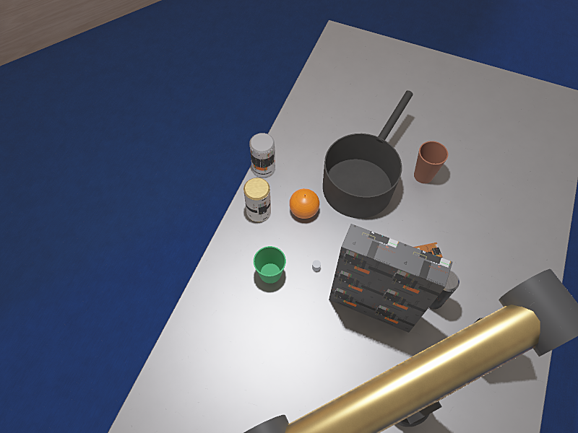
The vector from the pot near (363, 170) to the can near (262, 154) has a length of 0.30 meters.
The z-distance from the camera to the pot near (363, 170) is 1.41 meters.
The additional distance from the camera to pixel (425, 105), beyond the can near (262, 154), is 0.23 meters.
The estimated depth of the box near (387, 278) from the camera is 0.99 meters.
